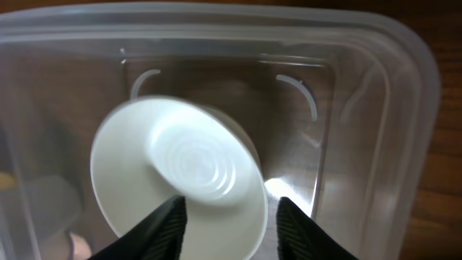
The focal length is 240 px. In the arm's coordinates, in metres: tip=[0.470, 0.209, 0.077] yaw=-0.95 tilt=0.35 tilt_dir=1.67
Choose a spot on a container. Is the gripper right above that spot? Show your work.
Container: at (321, 76)
Spot straight below the gripper: (263, 149)
Offset right in the picture ≈ 0.034 m
Offset up in the picture ≈ 0.052 m
Picture right, in the arm's axes = (cos(yaw), sin(yaw)) = (cos(-0.95), sin(-0.95)) = (0.582, -0.813)
Picture up, in the arm's axes = (-sin(yaw), cos(yaw)) = (0.813, 0.582)
Move = offset right × picture right + offset up × picture up = 0.034 × (0.582, -0.813) + 0.052 × (0.813, 0.582) = (0.062, 0.003) m
Goal = tip + move = (0.470, 0.209) + (0.062, 0.003) = (0.532, 0.212) m
Distance to move = √(0.062² + 0.003²) = 0.062 m
Lined up (within 0.02 m)? 0.062 ≥ 0.02, so no
